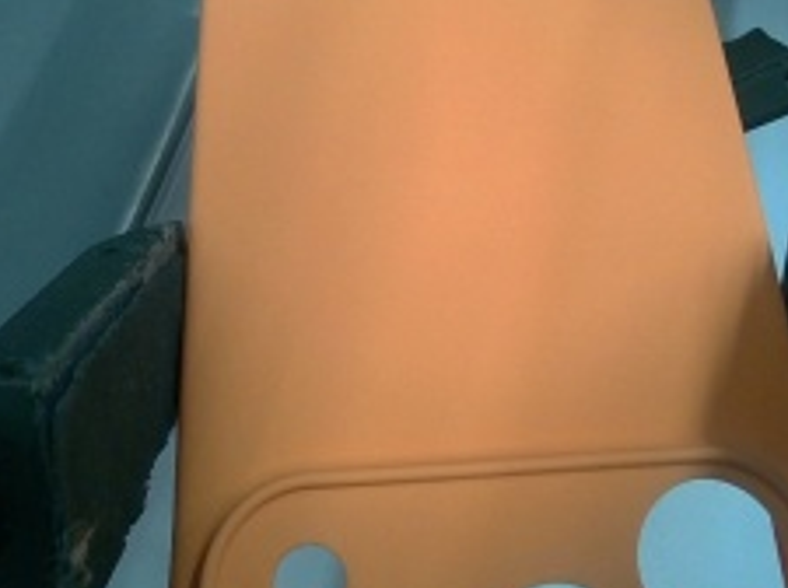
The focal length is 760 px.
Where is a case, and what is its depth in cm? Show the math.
Location: (464, 152)
Endpoints: (190, 220), (761, 220)
Apparent size = 761 − 190 = 571 px
Actual size ≈ 6.7 cm
Distance = focal length × actual size / apparent size = 760 × 6.7 / 571 = 8.9 cm
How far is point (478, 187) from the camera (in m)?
0.09
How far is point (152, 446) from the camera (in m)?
0.08
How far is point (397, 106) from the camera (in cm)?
9.3
